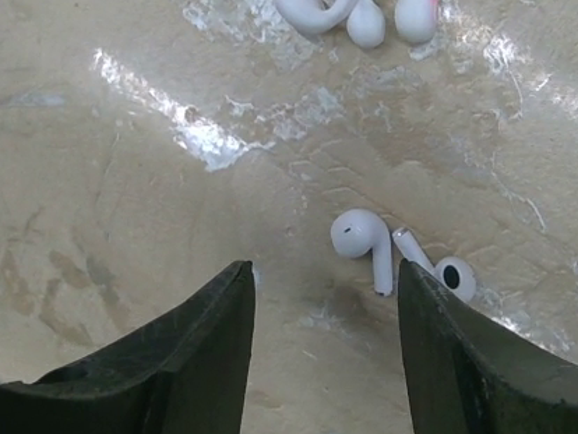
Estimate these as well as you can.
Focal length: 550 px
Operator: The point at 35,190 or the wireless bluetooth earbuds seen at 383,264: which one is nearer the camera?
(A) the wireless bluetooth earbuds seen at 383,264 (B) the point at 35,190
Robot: A
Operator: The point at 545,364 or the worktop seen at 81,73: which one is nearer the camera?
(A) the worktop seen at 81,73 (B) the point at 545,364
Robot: B
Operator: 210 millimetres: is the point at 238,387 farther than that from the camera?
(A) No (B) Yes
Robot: A
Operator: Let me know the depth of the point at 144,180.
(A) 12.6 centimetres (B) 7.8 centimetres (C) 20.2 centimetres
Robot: C
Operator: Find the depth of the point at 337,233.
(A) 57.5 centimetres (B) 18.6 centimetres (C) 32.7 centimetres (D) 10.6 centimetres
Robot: B
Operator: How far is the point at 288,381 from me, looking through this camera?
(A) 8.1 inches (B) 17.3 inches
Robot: A
